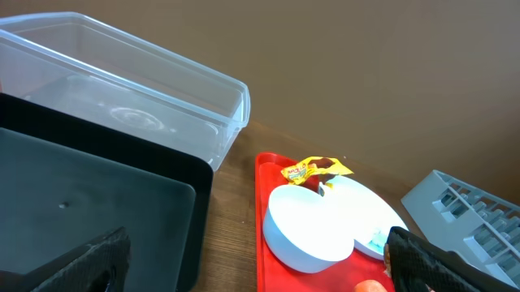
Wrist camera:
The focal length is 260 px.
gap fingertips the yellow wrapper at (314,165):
35.3 centimetres
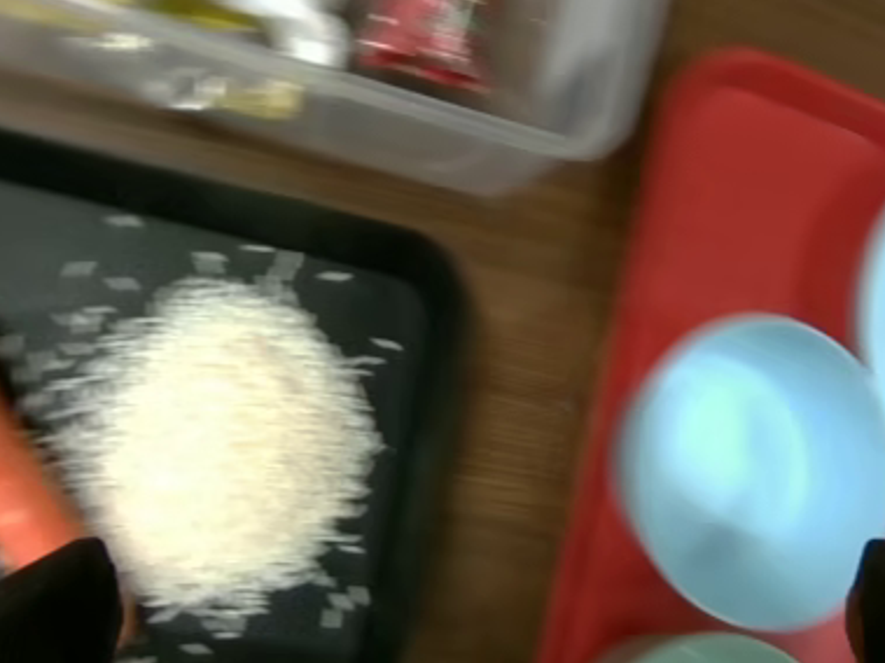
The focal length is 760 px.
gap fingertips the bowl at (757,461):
27.2 centimetres
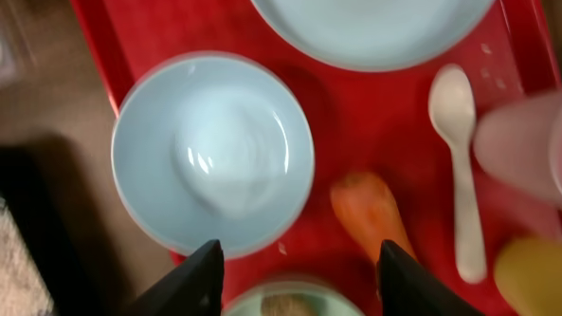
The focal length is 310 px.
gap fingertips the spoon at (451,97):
17.2 centimetres
